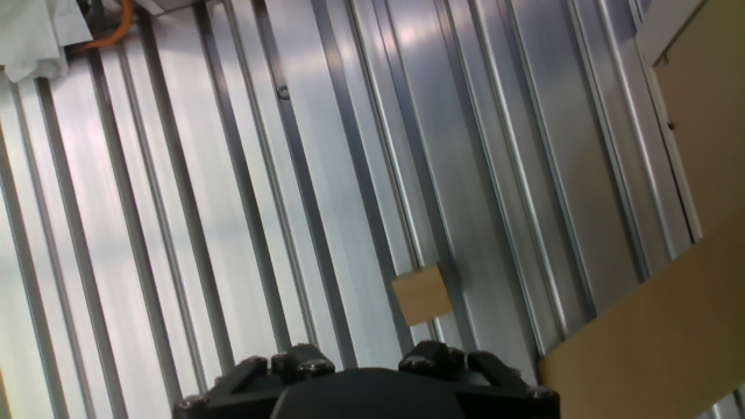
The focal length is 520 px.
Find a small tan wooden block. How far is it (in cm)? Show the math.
Pixel: (420, 290)
Edge pixels: (414, 272), (429, 319)
Size in the image = √((429 − 414)² + (319 − 272)²) = 49 px
Physical size ≈ 3.1 cm
Depth = focal length × physical size / size in the image = 520 × 3.1 / 49 = 32.9 cm
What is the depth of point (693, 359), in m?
0.20
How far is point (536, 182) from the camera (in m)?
0.34
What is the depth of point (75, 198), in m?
0.36
